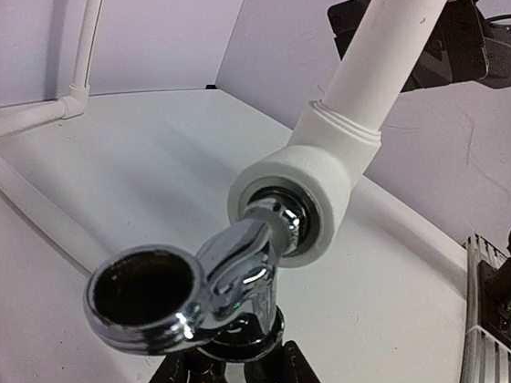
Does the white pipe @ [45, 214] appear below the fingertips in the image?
No.
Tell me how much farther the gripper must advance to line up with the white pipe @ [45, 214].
For the fingertips to be even with the white pipe @ [45, 214], the arm must advance 150mm.
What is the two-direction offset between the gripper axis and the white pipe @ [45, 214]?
Aligning the claw with the white pipe @ [45, 214] in gripper coordinates takes 173mm left and 33mm down.
